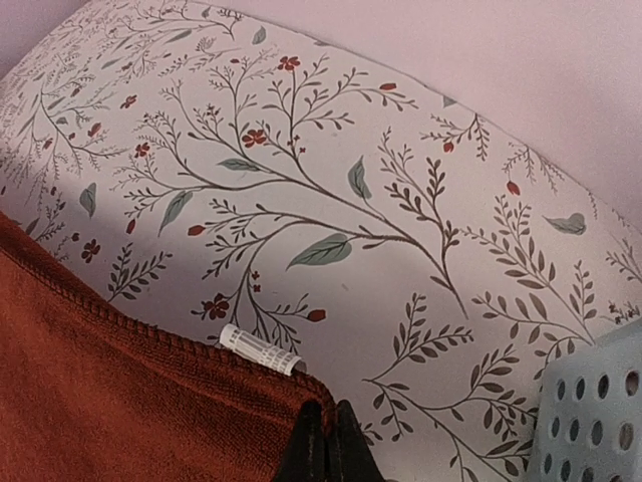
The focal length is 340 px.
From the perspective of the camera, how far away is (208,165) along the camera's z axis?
0.20m

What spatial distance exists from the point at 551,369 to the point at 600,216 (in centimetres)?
9.6

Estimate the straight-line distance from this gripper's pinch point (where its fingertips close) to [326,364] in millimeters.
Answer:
52

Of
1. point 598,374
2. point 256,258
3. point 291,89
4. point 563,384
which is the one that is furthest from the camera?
point 291,89

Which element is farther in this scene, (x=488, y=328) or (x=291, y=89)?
(x=291, y=89)

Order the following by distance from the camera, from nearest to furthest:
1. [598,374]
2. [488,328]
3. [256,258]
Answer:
[598,374] → [488,328] → [256,258]

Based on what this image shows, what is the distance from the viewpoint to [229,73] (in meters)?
0.24

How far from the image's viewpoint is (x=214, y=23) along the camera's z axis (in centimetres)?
28.4

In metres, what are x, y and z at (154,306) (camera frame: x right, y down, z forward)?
(-0.091, 0.037, 0.168)

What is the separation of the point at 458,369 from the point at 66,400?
0.677 ft

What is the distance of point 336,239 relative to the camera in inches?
6.65

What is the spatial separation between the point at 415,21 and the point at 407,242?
13.2 cm

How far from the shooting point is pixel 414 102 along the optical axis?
199 mm

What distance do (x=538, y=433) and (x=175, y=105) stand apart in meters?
0.30

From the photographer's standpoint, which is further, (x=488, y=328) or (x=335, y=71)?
(x=335, y=71)

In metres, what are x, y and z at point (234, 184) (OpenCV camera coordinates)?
(-0.051, -0.031, 0.193)

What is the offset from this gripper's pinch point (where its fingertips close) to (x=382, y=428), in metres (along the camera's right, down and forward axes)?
(0.024, 0.029, 0.036)

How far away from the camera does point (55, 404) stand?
0.461 ft

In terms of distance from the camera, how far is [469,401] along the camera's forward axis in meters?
0.13

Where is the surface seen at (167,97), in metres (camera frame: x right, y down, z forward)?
(-0.126, -0.114, 0.241)

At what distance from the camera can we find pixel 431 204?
169 mm

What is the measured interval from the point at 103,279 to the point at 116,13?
1.460 ft

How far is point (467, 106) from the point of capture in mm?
193

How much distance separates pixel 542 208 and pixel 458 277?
0.07 meters

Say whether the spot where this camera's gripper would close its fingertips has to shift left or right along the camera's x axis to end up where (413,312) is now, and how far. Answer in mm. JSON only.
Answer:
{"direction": "right", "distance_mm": 40}

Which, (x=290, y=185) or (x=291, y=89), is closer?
(x=290, y=185)

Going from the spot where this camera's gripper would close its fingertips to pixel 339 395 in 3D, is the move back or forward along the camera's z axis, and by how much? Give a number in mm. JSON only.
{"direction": "forward", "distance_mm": 45}
